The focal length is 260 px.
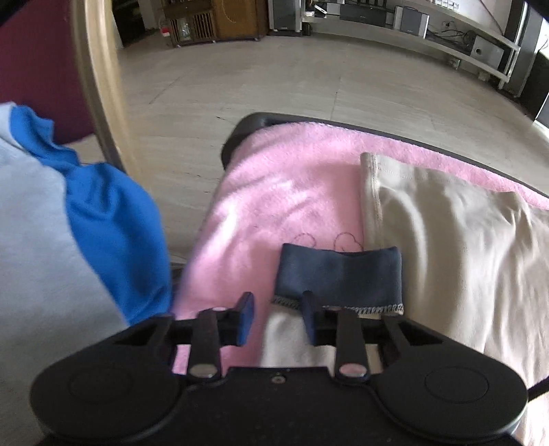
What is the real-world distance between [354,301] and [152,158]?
894mm

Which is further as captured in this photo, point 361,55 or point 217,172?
point 361,55

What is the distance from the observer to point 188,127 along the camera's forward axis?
0.891 metres

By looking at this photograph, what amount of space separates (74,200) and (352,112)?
1.019 metres

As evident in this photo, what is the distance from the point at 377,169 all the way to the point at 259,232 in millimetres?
120

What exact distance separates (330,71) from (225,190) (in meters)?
1.279

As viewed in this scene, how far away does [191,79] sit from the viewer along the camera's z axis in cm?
115.2

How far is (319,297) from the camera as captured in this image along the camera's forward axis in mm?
152

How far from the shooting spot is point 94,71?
0.105m

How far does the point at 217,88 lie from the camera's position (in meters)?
1.057

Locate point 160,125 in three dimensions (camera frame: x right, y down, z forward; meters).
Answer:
(-0.509, -0.478, 0.925)

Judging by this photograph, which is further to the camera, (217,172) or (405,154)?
(217,172)

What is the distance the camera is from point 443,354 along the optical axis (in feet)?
0.185

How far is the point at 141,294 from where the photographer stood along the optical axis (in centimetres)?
14.3

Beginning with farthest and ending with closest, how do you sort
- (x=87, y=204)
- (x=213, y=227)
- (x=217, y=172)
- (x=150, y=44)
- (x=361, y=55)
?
1. (x=150, y=44)
2. (x=361, y=55)
3. (x=217, y=172)
4. (x=213, y=227)
5. (x=87, y=204)

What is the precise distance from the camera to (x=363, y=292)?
0.498 ft

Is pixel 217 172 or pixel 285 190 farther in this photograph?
pixel 217 172

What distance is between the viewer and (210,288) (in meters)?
0.168

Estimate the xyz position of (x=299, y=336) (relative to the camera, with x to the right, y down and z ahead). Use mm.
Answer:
(11, 58, 141)

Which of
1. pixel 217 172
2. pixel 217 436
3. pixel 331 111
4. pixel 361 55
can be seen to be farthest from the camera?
pixel 361 55

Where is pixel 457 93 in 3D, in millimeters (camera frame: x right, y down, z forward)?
(1108, -890, 1100)

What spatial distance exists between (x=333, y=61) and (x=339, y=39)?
0.570 m

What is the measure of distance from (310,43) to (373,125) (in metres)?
1.102
